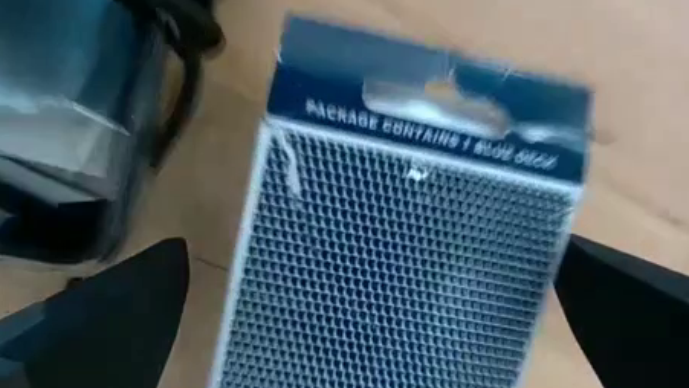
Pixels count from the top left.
In the wrist camera view, aligning the jaws with the blue-topped retail package located at (426, 234) takes a move of 0.7 centimetres right and 1.5 centimetres up.
